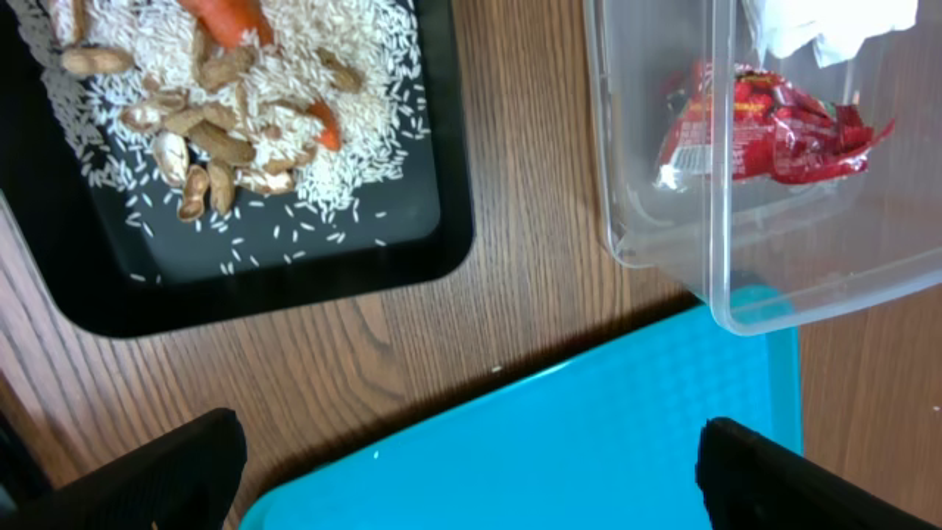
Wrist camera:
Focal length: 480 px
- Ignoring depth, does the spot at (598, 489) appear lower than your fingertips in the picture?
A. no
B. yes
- B. yes
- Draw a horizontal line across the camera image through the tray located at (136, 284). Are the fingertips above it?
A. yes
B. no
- B. no
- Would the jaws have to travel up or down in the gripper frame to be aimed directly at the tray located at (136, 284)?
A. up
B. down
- B. down
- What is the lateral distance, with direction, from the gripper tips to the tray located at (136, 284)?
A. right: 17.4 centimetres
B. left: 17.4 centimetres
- B. left: 17.4 centimetres
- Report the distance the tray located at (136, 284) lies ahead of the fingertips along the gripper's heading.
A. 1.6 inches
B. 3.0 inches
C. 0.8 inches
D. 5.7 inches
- D. 5.7 inches
